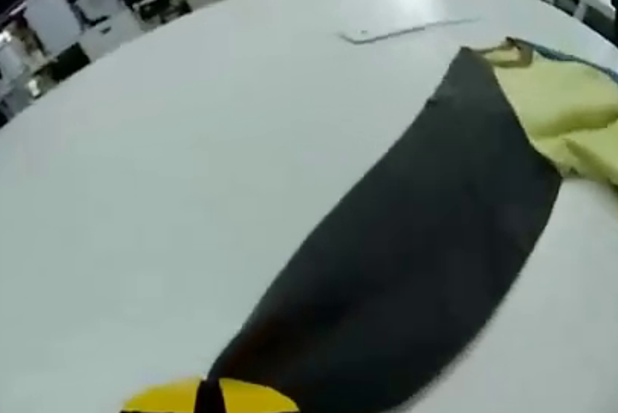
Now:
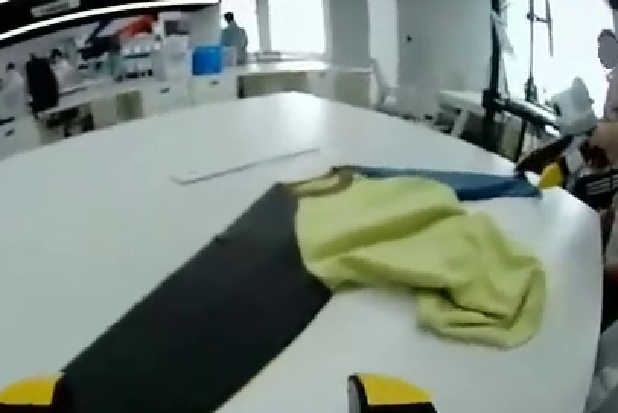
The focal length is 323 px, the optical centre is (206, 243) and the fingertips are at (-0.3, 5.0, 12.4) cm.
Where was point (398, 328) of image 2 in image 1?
[614, 231]
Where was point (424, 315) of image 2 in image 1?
out of view
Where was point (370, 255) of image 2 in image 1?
[583, 142]
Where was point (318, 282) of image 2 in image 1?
[549, 165]
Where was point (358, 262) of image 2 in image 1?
[578, 149]
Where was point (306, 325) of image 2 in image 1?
[550, 213]
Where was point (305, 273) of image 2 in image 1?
[534, 152]
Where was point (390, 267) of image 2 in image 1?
[602, 160]
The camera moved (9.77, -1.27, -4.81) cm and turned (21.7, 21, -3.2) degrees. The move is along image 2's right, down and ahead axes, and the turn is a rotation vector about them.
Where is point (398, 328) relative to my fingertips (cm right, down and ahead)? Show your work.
In image 1: (614, 231)
Lens distortion: too large to triangulate
Depth ≈ 22.0 cm
Right of the camera ≈ 15.4 cm
Down from the camera ≈ 6.8 cm
Offset = (right, down, depth) - fingertips = (15.4, 6.8, 22.0) - (-0.3, 5.0, 12.4) = (15.7, 1.8, 9.6) cm
Would the fingertips close on that exact spot? no
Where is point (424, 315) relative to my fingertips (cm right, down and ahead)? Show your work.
In image 1: out of view, so can't triangulate
Depth ≈ 22.0 cm
Right of the camera ≈ 18.2 cm
Down from the camera ≈ 6.1 cm
Offset = (right, down, depth) - fingertips = (18.2, 6.1, 22.0) - (-0.3, 5.0, 12.4) = (18.5, 1.1, 9.6) cm
Would the fingertips close on that exact spot? no
